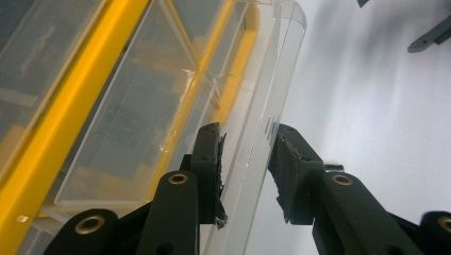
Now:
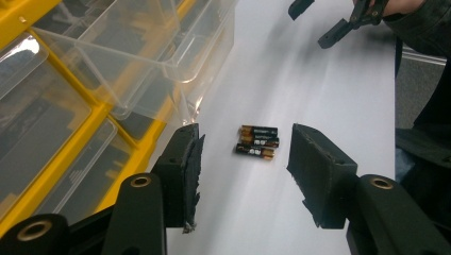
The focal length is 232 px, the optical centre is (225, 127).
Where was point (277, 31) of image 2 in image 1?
[326, 15]
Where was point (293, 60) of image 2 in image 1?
[351, 59]
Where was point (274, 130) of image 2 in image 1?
[339, 168]
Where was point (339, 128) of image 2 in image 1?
[419, 156]
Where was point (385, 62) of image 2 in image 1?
out of view
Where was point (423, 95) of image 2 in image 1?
out of view
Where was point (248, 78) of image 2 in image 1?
[296, 91]
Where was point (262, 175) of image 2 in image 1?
hidden
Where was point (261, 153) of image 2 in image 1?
hidden
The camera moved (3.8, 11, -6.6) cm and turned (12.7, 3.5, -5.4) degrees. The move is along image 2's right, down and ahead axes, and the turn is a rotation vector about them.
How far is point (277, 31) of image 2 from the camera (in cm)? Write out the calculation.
Same point in image 1: (326, 15)
Lens distortion: small
Corrected for the turn = (326, 15) rotated by (-12.7, -3.5, 5.4) degrees = (310, 83)
Shift in y = 83 − 31 = 52 px
Pixels from centre = 83 − 127 = -44 px
Depth = (focal length × move down − pixels from centre × move ahead) ÷ shift = (232 × 11 − (-44) × (-6.6)) ÷ 52 = (2552 − 290.4) ÷ 52 = 2261.6 ÷ 52 = 43.5 cm
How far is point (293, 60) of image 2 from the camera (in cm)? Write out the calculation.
Same point in image 1: (351, 59)
Lens distortion: small
Corrected for the turn = (351, 59) rotated by (-12.7, -3.5, 5.4) degrees = (333, 124)
Shift in y = 124 − 60 = 64 px
Pixels from centre = 124 − 127 = -3 px
Depth = (focal length × move down − pixels from centre × move ahead) ÷ shift = (232 × 11 − (-3) × (-6.6)) ÷ 64 = (2552 − 19.8) ÷ 64 = 2532.2 ÷ 64 = 39.6 cm
